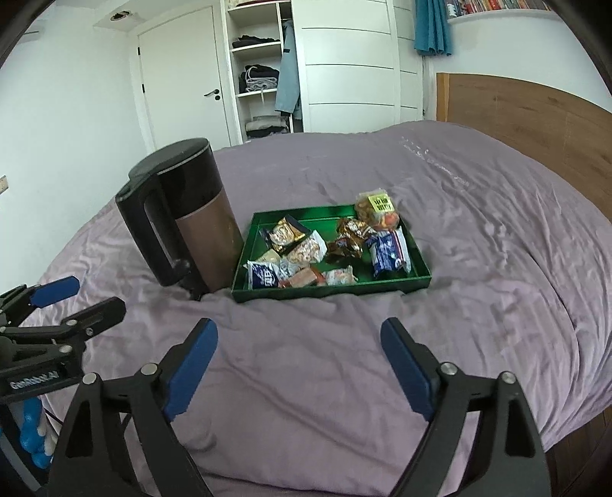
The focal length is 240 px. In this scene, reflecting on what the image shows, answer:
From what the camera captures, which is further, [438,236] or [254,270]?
[438,236]

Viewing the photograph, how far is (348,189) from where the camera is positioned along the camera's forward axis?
1.792 ft

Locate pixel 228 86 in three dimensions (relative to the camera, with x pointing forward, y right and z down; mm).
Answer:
(1605, -619, -1489)

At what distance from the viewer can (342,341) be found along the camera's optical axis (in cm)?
25.4

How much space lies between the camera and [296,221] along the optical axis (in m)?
0.442

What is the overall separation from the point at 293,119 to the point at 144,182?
1.507 m

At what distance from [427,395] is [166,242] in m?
0.330

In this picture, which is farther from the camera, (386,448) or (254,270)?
(254,270)

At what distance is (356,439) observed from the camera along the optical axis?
0.546 feet

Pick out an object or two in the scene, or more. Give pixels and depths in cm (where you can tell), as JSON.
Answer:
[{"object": "blue-and-white packet", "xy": [388, 250], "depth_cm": 33.6}, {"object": "gold packet", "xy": [285, 233], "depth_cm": 42.1}, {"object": "wooden headboard", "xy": [535, 111]}, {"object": "green tray", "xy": [248, 249], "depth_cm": 41.5}, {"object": "brown packet", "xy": [350, 239], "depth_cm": 35.5}, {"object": "yellow label", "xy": [376, 210], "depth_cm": 38.1}]

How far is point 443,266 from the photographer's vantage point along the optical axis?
32.8cm

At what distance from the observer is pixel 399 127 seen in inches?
40.27

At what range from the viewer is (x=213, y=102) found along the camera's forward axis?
1676mm

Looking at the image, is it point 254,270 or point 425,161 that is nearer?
point 254,270

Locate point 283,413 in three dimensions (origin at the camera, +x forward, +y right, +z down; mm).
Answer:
(194, -16, 152)

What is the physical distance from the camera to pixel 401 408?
0.600ft

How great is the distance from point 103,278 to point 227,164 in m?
0.644

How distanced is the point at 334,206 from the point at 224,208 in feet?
0.746
